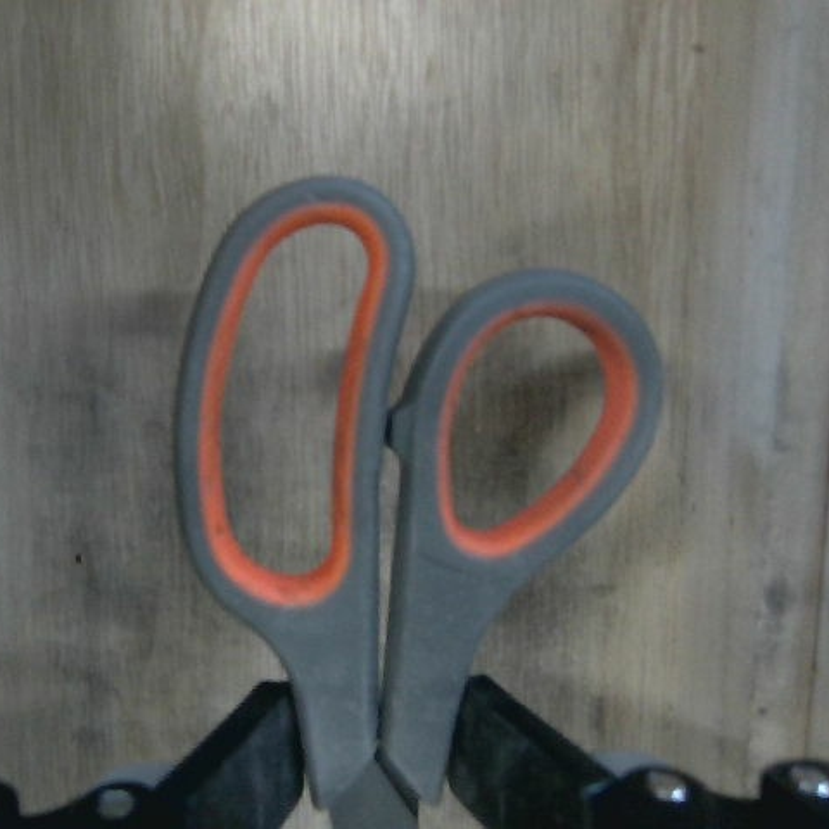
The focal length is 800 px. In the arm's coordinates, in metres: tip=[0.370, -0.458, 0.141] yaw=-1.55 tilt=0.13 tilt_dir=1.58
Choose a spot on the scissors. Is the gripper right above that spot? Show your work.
Scissors: at (373, 734)
Where the gripper would land: (370, 706)
Offset right in the image ≈ 0.002 m
Offset up in the image ≈ 0.004 m
Image right, in the arm's axes = (cos(yaw), sin(yaw)) = (cos(-1.55), sin(-1.55)) = (0.021, -1.000)
Image up, in the arm's axes = (-sin(yaw), cos(yaw)) = (1.000, 0.021)
Move = offset right * image right + offset up * image up = 0.002 * (0.021, -1.000) + 0.004 * (1.000, 0.021) = (0.004, -0.002) m
New position = tip + move = (0.370, -0.458) + (0.004, -0.002) = (0.374, -0.460) m
Length of the move = sqrt(0.004^2 + (-0.002)^2) = 0.004 m
Lined up (within 0.02 m)? 0.004 < 0.02, so yes
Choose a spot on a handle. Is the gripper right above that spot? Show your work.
Handle: at (316, 617)
Where the gripper would land: (370, 706)
Offset right in the image ≈ -0.006 m
Offset up in the image ≈ 0.026 m
Image right, in the arm's axes = (cos(yaw), sin(yaw)) = (cos(-1.55), sin(-1.55)) = (0.021, -1.000)
Image up, in the arm's axes = (-sin(yaw), cos(yaw)) = (1.000, 0.021)
Move = offset right * image right + offset up * image up = -0.006 * (0.021, -1.000) + 0.026 * (1.000, 0.021) = (0.026, 0.007) m
New position = tip + move = (0.370, -0.458) + (0.026, 0.007) = (0.396, -0.451) m
Length of the move = sqrt(0.026^2 + 0.007^2) = 0.027 m
Lined up (within 0.02 m)? 0.027 >= 0.02, so no
